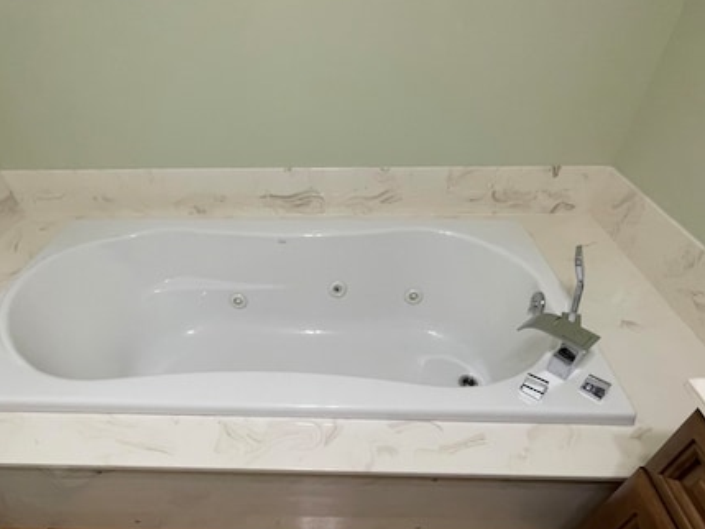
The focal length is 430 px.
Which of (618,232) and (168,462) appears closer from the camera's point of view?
(168,462)

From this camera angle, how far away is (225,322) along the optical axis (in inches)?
59.9

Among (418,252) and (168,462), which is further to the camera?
(418,252)

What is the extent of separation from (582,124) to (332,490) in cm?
126

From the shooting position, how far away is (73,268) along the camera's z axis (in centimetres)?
129

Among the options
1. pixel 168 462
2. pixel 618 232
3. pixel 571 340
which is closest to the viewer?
pixel 168 462

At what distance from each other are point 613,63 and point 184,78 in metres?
1.20

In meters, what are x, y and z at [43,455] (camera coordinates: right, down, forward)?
(-0.60, 0.37, 0.77)

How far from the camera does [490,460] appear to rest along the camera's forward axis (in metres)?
0.79

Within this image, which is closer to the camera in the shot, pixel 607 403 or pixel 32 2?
pixel 607 403

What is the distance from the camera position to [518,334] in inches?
49.5

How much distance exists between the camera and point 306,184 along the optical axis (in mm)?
1461

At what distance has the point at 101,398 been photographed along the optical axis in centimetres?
84

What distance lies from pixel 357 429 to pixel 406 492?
180mm

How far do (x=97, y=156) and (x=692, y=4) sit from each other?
1.70 m

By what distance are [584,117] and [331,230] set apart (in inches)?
32.2

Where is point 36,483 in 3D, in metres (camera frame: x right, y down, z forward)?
(-0.68, 0.47, 0.84)

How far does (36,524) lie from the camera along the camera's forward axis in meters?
0.99

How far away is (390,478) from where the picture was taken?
82cm

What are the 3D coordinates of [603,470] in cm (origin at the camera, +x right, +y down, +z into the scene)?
(45, 37, 77)

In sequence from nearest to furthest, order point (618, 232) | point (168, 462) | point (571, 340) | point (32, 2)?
1. point (168, 462)
2. point (571, 340)
3. point (32, 2)
4. point (618, 232)

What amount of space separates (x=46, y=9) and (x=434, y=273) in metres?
1.33

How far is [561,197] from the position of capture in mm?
1505
